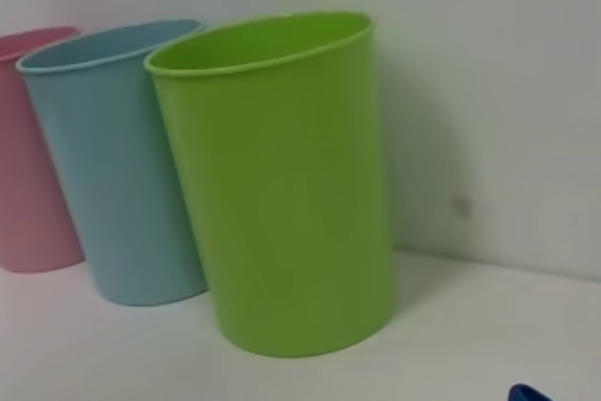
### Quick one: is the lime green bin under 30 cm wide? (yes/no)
Yes

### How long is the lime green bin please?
27.0 cm

